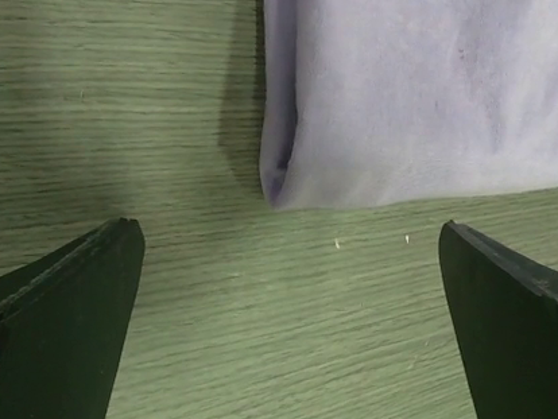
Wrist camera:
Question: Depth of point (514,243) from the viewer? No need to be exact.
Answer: The camera is 249 mm from point (514,243).

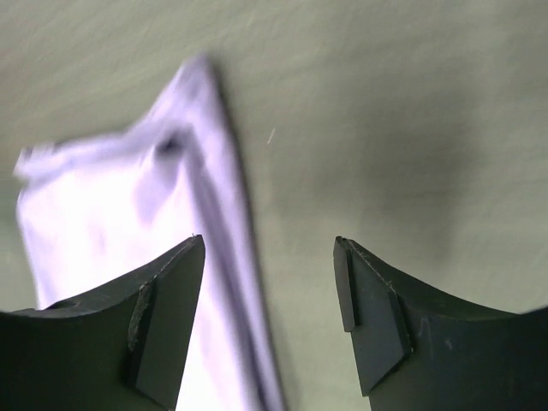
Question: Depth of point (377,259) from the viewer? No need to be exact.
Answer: The camera is 113 mm from point (377,259).

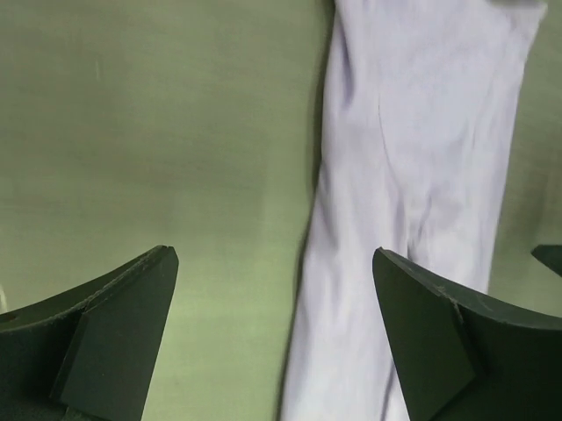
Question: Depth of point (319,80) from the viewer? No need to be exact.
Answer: The camera is 272 mm from point (319,80).

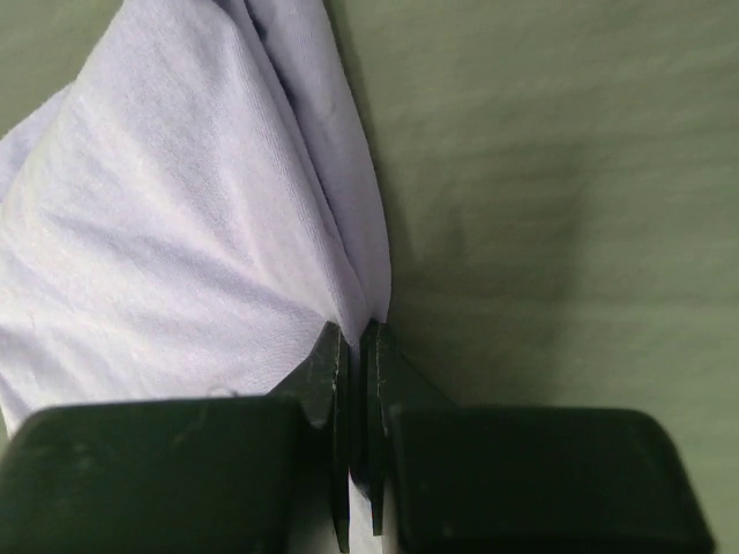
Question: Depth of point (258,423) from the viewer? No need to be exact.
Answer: The camera is 34 mm from point (258,423).

